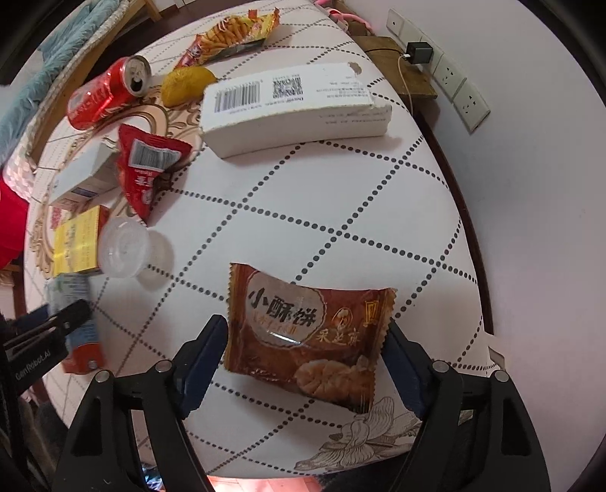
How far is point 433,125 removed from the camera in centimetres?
47.6

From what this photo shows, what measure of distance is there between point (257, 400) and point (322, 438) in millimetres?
50

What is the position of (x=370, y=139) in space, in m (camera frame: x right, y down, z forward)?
(0.047, -0.079, 0.139)

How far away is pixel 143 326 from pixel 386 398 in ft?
0.572

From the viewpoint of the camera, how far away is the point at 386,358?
9.5 centimetres

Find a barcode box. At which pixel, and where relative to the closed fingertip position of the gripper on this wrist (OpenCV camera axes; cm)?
(295,106), offset (-0.4, -11.9, -2.0)

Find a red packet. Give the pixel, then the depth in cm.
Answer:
(148, 170), 12.4 cm

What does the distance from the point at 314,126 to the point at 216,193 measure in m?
0.077

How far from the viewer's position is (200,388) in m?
0.073

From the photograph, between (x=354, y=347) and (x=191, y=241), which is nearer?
(x=354, y=347)

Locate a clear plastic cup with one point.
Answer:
(123, 248)

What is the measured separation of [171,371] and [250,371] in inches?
2.29

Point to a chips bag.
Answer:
(235, 34)

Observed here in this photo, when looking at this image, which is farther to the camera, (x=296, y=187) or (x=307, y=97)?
(x=296, y=187)

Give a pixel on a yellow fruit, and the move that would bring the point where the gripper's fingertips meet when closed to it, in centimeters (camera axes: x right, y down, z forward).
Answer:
(186,85), offset (-9.9, -18.2, 1.2)

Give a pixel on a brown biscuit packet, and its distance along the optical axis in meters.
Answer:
(303, 336), 0.111 meters

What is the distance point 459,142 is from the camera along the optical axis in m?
0.413

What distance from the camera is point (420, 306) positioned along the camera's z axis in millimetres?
124

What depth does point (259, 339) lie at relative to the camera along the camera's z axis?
0.376 ft

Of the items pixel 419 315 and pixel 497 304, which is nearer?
pixel 419 315

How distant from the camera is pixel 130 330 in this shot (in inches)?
5.51

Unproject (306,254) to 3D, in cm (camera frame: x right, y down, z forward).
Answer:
(0.3, -0.1, 13.5)

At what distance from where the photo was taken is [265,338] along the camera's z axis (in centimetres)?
11.4
